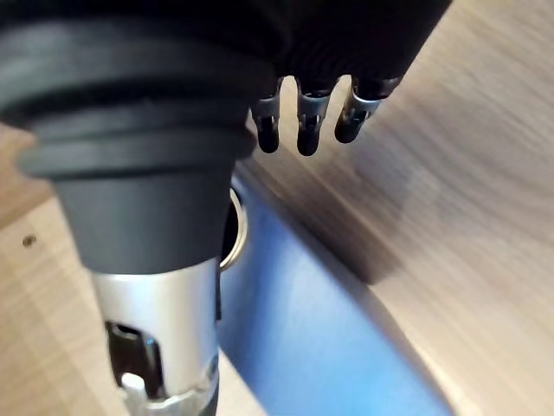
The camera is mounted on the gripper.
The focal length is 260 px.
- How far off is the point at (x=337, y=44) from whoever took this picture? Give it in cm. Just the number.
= 6.6
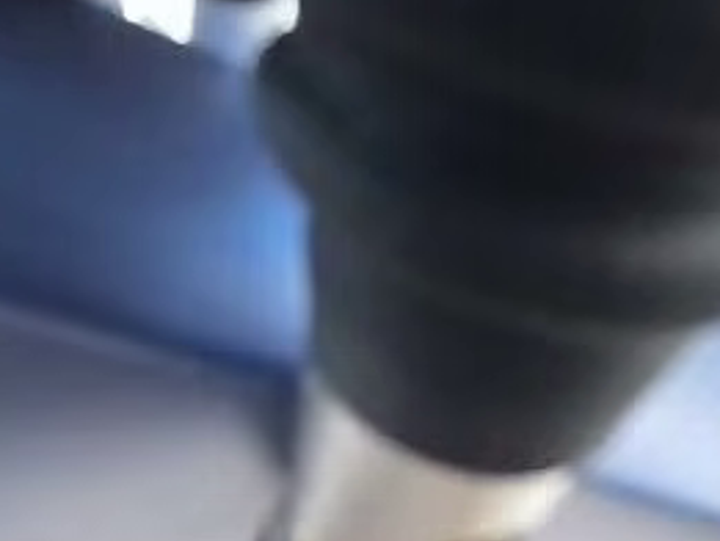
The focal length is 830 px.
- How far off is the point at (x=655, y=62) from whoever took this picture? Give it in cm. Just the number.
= 5.0
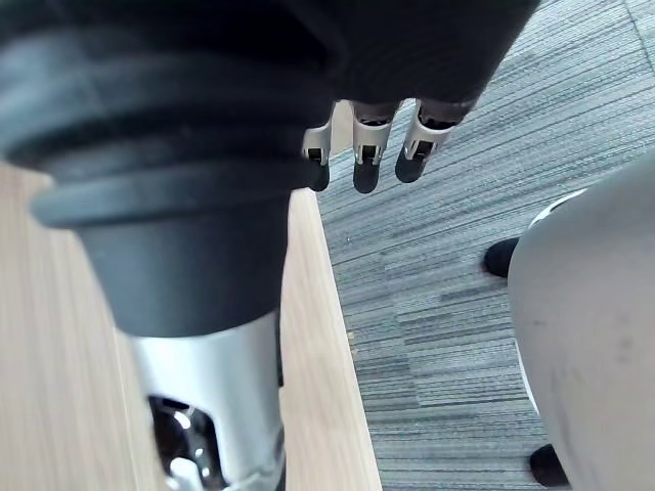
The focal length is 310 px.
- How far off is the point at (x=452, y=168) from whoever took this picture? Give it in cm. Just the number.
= 56.0
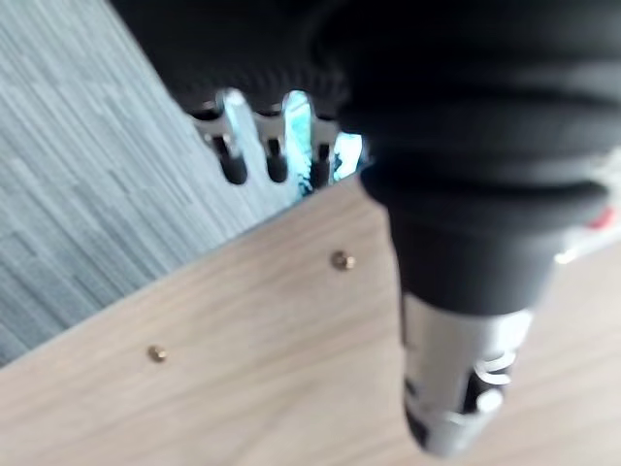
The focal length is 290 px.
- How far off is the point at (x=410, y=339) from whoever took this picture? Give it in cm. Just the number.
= 6.0
